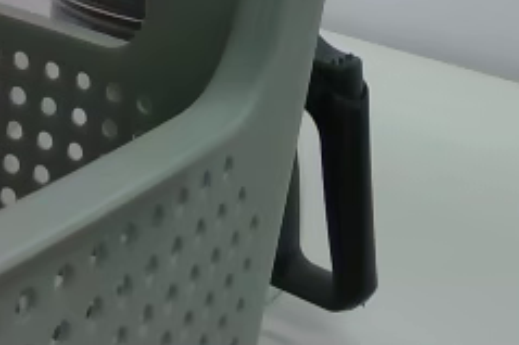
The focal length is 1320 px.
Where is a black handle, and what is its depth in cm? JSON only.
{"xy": [337, 98], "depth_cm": 44.3}
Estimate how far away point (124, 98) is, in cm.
35.4
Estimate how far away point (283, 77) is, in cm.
27.5
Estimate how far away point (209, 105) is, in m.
0.240
